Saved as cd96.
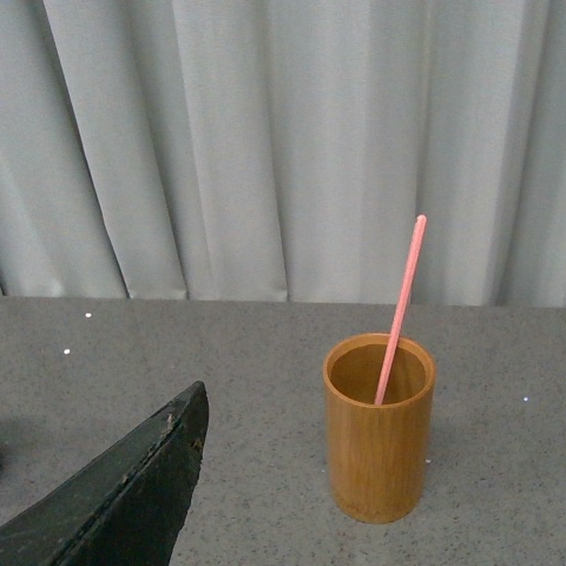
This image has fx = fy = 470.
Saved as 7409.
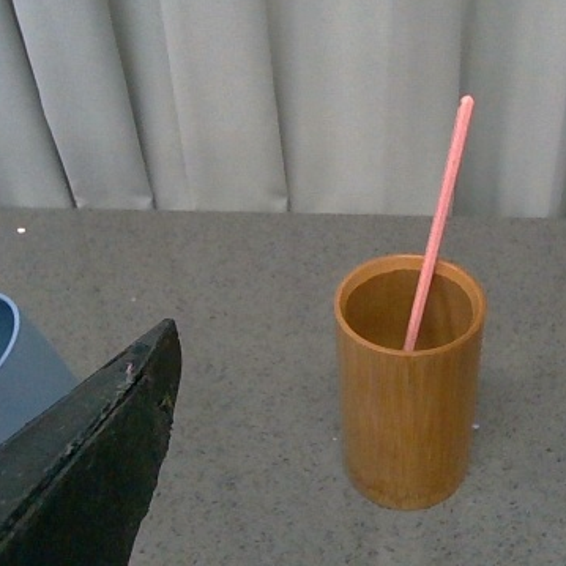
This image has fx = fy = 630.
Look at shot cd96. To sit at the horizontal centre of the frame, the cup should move left.
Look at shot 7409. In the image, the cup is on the right.
